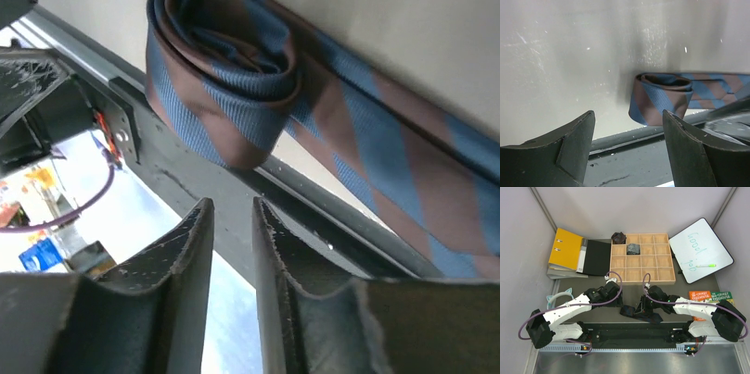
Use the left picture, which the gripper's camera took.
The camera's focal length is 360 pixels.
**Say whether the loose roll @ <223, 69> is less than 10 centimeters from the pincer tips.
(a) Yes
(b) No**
(a)

